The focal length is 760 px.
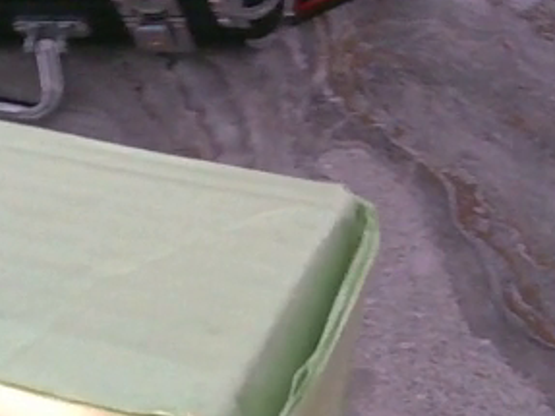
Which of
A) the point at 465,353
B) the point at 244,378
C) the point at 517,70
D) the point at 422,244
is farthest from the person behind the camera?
the point at 517,70

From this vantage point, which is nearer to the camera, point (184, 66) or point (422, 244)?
point (422, 244)

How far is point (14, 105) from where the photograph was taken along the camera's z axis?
1.168 ft

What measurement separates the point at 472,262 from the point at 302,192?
0.763 ft

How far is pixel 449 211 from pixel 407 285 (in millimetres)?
36

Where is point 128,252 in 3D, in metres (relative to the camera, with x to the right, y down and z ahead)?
(-0.015, 0.005, 0.077)

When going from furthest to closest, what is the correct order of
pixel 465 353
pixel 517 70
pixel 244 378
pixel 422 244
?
1. pixel 517 70
2. pixel 422 244
3. pixel 465 353
4. pixel 244 378

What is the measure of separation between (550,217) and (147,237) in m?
0.260

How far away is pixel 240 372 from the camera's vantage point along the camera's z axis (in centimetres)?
6.4

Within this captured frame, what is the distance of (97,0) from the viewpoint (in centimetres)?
32.5

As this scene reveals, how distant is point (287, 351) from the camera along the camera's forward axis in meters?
0.070

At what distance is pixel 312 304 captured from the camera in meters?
0.075

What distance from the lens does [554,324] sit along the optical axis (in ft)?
0.950

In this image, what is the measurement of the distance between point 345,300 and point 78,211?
3.0cm

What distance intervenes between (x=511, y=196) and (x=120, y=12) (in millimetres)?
182

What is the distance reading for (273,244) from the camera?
78mm

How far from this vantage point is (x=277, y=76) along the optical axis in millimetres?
352

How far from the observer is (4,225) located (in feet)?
0.264

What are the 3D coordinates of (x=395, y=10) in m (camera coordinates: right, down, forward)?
(0.054, -0.091, 0.357)

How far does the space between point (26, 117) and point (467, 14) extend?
20.9cm

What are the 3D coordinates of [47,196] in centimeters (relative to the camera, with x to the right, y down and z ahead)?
(-2.6, -0.1, 8.4)

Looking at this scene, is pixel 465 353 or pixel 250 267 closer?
pixel 250 267

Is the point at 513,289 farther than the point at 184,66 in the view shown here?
No
